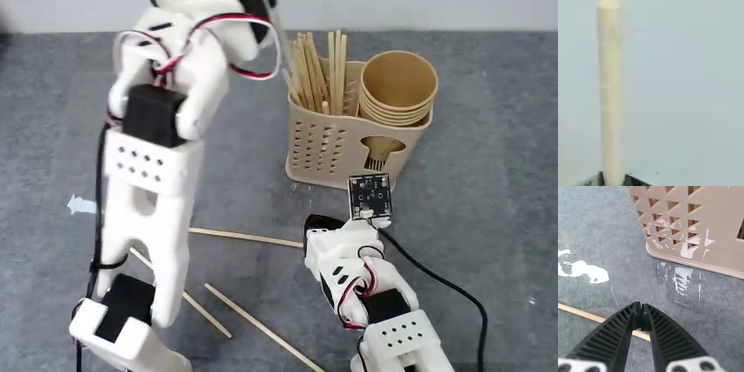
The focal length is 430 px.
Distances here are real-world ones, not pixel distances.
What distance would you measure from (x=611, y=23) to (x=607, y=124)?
30 mm

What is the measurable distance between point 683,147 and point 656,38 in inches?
5.55

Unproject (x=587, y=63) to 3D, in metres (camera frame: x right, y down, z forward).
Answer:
(-0.055, -0.026, 0.377)

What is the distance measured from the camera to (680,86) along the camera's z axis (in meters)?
0.43

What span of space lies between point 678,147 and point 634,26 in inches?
6.17

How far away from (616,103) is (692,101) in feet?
1.06

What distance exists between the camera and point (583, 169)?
433 mm

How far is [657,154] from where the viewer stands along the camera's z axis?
46.4 cm

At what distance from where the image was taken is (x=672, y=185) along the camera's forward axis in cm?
49.8

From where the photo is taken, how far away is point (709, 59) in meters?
0.43

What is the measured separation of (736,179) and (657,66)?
8.32 inches

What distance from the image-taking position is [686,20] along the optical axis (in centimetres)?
39.6

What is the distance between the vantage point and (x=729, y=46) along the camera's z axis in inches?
16.90

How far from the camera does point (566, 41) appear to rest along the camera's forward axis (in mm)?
360

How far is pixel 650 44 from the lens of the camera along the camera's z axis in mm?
393

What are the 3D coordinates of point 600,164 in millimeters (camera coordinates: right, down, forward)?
(-53, 74, 439)

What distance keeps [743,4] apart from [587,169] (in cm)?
22.3

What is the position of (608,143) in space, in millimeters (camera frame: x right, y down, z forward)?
(-13, 16, 130)
